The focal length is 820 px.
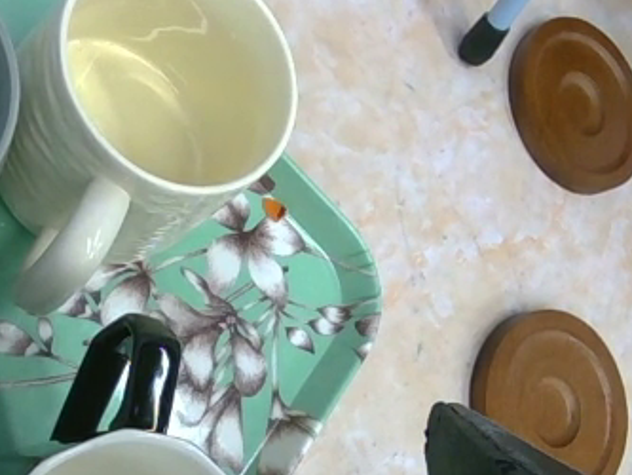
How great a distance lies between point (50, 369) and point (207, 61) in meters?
0.139

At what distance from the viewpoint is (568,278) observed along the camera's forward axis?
50.8cm

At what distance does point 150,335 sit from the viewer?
0.241 meters

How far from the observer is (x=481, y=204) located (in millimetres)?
481

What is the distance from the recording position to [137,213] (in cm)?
28.0

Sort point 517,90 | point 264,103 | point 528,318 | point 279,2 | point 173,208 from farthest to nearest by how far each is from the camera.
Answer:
point 517,90, point 528,318, point 279,2, point 264,103, point 173,208

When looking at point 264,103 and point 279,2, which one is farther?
point 279,2

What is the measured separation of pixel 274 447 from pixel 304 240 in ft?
0.330

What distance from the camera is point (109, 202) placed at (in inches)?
10.37

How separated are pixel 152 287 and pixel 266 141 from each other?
0.281 feet

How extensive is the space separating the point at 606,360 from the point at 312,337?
19.5 cm

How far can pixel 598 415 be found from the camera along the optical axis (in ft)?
1.575

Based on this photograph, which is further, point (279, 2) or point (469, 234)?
point (469, 234)

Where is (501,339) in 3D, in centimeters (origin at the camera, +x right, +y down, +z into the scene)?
(9.6, 5.5, 45.1)

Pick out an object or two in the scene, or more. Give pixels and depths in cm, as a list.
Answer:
- cream mug (167, 82): 36.1 cm

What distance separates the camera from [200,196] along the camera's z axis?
273mm

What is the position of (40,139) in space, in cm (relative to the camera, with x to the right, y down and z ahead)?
(-9.3, -3.3, 27.2)

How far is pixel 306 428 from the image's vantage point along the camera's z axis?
14.23 inches
